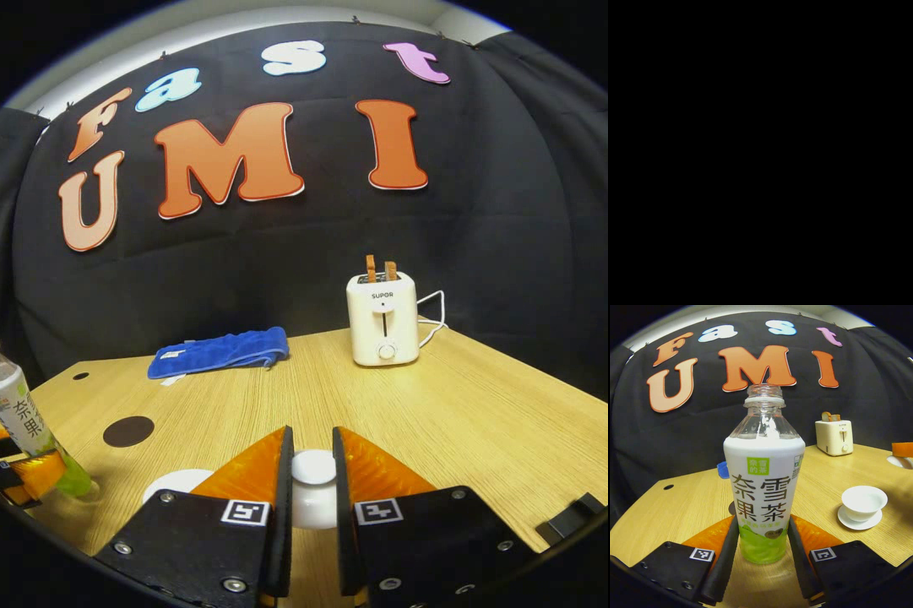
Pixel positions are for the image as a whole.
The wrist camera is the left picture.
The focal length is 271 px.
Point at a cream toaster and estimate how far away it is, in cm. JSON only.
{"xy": [383, 329], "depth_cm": 47.4}
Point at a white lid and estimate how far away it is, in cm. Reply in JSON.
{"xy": [313, 466], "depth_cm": 11.4}
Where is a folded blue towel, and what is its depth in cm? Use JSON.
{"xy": [218, 351], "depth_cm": 66.5}
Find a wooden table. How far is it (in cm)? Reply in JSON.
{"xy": [492, 422], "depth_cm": 24.9}
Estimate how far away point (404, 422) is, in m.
0.31
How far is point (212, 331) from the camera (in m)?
0.75
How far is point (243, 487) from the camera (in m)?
0.09
